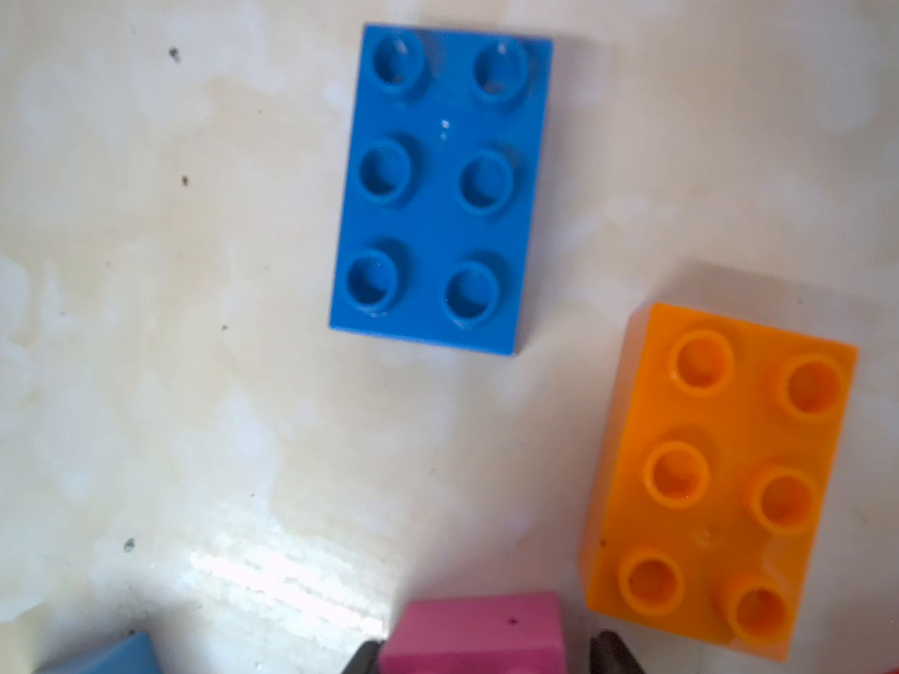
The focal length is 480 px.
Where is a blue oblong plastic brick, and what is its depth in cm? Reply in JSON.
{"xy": [450, 89], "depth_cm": 8.2}
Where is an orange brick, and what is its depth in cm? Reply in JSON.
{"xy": [728, 400], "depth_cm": 8.3}
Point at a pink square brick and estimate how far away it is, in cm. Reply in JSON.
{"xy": [474, 672], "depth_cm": 8.3}
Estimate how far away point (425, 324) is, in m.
0.08
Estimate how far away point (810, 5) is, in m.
0.10
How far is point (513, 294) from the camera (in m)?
0.08
